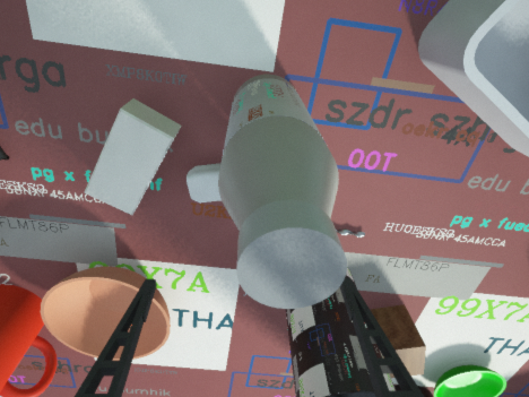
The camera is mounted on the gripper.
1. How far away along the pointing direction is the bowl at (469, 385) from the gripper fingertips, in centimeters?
9.0 cm
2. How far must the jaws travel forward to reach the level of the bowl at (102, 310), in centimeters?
9.8 cm
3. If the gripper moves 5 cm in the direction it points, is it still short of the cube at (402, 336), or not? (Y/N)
Y
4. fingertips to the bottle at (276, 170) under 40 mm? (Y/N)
N
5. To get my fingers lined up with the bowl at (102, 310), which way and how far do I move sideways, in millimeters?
left 147 mm
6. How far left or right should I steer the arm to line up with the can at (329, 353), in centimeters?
right 5.4 cm
